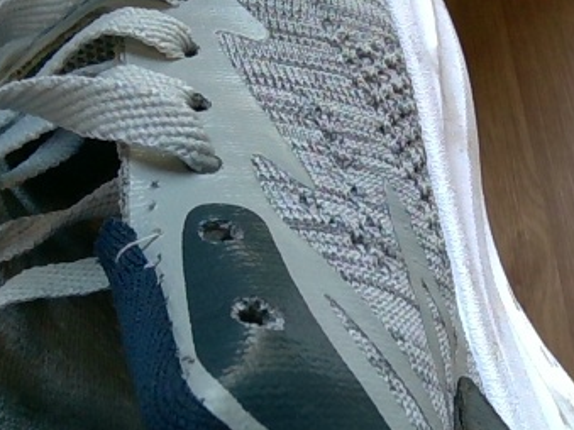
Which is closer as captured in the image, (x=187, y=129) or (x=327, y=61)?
(x=187, y=129)

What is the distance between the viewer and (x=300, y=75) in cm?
10.9

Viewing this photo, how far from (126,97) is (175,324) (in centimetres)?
3.4

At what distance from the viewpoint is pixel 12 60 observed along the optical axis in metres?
0.124

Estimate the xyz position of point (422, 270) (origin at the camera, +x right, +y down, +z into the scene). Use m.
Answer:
(0.019, 0.008, 0.095)

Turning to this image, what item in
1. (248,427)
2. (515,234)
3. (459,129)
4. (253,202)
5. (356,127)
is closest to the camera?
(248,427)

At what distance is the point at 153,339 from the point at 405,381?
0.028 m

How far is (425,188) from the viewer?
0.112 meters

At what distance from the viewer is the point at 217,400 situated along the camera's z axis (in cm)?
6.1

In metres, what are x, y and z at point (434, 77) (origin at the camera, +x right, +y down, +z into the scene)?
(0.030, -0.029, 0.138)

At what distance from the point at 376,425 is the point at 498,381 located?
5.6cm

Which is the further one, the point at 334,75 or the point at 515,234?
the point at 515,234

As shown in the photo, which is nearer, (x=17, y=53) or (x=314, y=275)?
(x=314, y=275)

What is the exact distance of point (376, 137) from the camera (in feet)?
0.357

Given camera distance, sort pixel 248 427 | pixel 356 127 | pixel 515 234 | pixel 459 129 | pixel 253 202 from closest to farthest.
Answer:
pixel 248 427
pixel 253 202
pixel 356 127
pixel 459 129
pixel 515 234

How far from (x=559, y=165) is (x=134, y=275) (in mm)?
538

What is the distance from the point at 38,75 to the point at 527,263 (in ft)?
1.596

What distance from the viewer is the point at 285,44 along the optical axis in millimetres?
113

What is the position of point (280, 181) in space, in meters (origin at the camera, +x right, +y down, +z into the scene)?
(-0.001, -0.004, 0.087)

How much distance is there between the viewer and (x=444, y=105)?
13.9cm

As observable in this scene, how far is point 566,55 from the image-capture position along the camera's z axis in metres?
0.580

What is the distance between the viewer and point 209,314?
68 millimetres
